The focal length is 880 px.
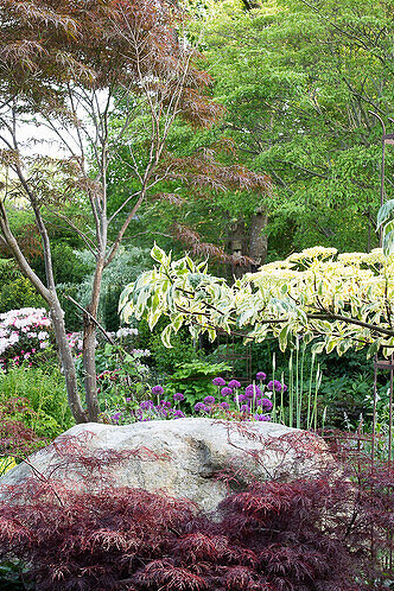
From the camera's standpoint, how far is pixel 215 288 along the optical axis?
3066 mm

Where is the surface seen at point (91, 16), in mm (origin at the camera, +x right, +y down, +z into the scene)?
(-790, -2104, 6496)

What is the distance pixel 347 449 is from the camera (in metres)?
4.56

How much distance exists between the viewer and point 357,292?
302 centimetres

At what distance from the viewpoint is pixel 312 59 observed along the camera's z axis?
9903 millimetres

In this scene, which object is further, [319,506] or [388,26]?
[388,26]

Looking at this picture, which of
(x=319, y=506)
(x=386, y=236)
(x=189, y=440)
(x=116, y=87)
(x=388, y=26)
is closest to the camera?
(x=386, y=236)

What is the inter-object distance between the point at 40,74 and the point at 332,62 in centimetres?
422

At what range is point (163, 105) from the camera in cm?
777

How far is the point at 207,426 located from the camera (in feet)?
15.9

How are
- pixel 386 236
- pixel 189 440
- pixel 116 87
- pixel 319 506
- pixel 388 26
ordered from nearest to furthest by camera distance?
pixel 386 236
pixel 319 506
pixel 189 440
pixel 116 87
pixel 388 26

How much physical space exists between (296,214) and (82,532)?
6.60 metres

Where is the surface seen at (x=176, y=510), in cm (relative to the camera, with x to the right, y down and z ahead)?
(-9, 95, 401)

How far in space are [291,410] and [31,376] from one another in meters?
2.79

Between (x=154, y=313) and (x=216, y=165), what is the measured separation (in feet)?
16.5

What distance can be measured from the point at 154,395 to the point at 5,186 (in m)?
2.57

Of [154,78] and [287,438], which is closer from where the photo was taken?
[287,438]

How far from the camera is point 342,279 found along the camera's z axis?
3.11m

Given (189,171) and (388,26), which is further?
(388,26)

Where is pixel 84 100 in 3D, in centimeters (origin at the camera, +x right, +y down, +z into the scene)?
(-93, -162, 721)

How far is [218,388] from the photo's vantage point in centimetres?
968

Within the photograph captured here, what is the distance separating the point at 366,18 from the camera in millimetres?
8819

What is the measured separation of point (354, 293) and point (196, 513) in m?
1.63
